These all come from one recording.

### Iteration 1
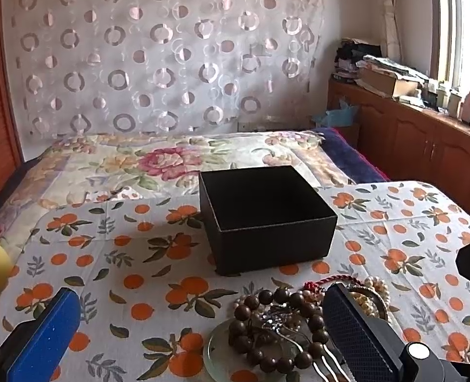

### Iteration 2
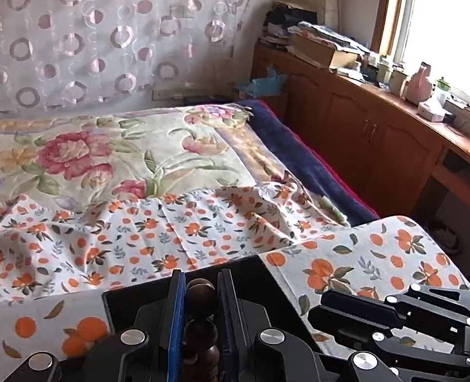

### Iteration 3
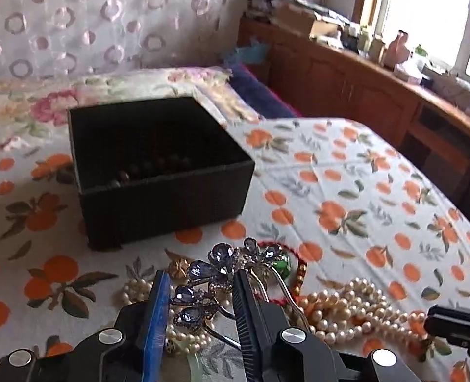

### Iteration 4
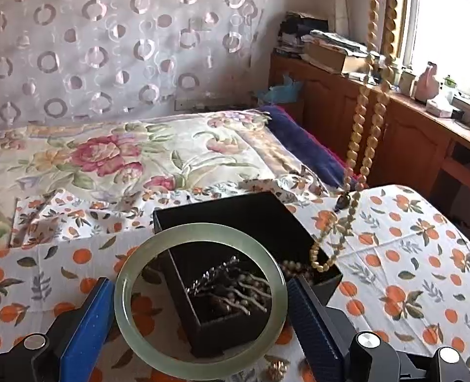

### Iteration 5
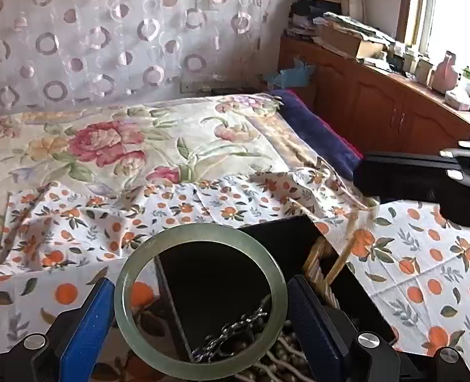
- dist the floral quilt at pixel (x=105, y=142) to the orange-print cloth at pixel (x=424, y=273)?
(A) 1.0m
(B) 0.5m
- (A)
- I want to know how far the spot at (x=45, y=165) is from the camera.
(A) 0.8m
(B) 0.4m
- (A)
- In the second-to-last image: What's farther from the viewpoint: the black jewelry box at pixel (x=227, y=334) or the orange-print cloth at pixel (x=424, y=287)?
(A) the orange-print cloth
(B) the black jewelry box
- (A)
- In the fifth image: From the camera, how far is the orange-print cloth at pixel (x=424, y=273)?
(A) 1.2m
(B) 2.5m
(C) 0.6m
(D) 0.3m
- (D)
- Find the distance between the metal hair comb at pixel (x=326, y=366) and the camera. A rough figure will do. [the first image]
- 0.2m.
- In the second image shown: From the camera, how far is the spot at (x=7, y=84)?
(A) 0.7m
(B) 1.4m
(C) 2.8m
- (B)
